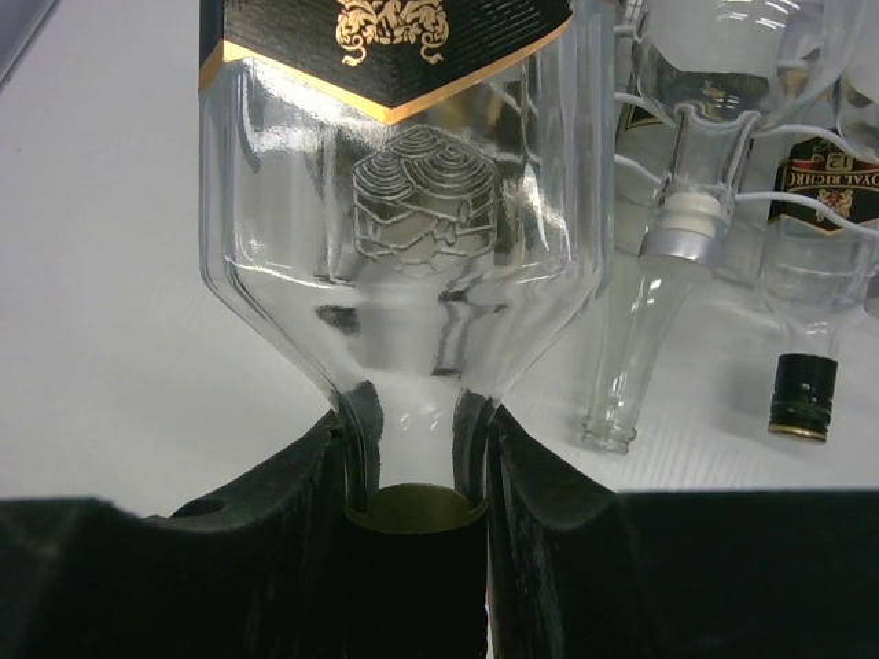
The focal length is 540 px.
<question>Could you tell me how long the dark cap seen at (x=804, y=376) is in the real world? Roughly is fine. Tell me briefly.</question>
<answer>I'd guess 47 millimetres.</answer>
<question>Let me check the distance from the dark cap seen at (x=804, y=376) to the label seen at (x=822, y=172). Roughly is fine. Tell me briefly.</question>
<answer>That's roughly 115 millimetres.</answer>
